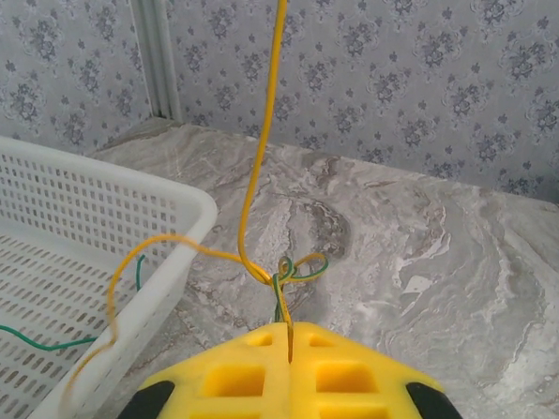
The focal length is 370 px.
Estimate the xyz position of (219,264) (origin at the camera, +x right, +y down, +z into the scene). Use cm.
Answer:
(-6.4, 6.0, 39.8)

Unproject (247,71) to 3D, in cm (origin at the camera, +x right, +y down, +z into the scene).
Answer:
(-5.6, -24.1, 64.0)

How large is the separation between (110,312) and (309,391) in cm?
32.4

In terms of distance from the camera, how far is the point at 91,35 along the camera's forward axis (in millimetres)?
550

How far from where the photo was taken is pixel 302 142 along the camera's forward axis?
2.232 feet

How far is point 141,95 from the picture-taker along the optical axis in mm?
684

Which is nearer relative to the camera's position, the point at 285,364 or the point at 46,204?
the point at 285,364

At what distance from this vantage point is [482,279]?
39.0 cm

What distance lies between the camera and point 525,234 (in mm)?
448

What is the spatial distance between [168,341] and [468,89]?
0.515 m

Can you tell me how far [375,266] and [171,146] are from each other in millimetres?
379

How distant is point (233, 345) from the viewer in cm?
7.8

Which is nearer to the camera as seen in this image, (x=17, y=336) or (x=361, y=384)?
(x=361, y=384)

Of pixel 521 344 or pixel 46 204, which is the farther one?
pixel 46 204

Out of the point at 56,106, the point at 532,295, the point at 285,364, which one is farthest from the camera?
the point at 56,106

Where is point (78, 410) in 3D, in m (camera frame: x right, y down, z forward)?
(-0.099, 0.099, 0.181)

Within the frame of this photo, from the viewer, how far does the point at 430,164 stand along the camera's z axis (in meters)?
0.612

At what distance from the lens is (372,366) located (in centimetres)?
6.9

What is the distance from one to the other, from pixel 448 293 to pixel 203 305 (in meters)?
0.248

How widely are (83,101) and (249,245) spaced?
14.52 inches

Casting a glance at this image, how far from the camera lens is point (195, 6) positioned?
0.606 metres

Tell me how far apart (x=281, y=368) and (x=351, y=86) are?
1.900ft

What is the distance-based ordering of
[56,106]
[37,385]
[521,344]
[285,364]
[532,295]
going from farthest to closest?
[56,106] > [532,295] > [521,344] > [37,385] > [285,364]
